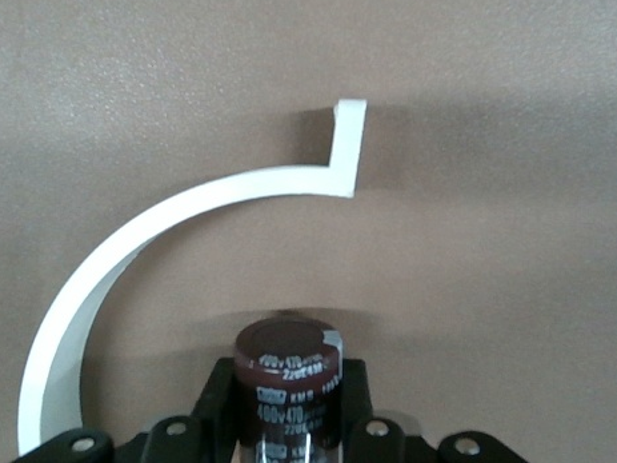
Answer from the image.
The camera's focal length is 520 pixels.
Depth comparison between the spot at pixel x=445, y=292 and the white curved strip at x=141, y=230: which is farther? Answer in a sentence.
Looking at the spot at pixel x=445, y=292 and the white curved strip at x=141, y=230, the one further back is the spot at pixel x=445, y=292.

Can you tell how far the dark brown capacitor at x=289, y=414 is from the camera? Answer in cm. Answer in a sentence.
The depth of the dark brown capacitor at x=289, y=414 is 13.4 centimeters.

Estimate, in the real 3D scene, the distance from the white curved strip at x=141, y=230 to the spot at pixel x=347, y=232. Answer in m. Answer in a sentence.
The distance separating the white curved strip at x=141, y=230 and the spot at pixel x=347, y=232 is roughly 0.061 meters.

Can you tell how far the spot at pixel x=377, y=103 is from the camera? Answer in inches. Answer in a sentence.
Seen from the camera, the spot at pixel x=377, y=103 lies at a depth of 6.0 inches.

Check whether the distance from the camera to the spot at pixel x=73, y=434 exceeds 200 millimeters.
No.

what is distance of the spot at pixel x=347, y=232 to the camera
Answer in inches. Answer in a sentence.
Looking through the camera, the spot at pixel x=347, y=232 is about 6.3 inches away.

